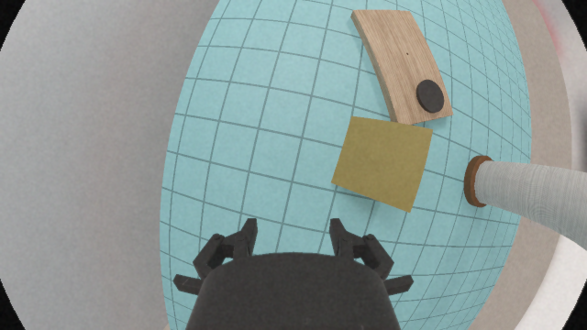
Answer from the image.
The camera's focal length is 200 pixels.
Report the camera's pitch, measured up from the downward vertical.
2 degrees
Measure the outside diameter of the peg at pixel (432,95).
48 mm
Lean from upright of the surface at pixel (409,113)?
90 degrees
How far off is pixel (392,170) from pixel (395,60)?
155 mm
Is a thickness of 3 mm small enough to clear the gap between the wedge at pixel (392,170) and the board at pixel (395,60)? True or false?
true
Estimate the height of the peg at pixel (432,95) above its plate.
7 mm
